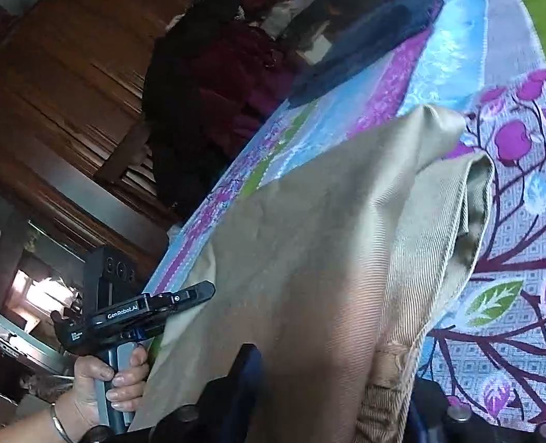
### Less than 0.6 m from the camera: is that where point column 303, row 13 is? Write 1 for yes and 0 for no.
0

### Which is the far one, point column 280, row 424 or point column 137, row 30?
point column 137, row 30

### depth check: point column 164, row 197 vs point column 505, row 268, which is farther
point column 164, row 197

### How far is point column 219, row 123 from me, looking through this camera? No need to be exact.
about 1.2 m

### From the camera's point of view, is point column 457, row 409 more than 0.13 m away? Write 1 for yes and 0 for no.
0

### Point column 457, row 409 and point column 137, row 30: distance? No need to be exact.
about 2.1 m

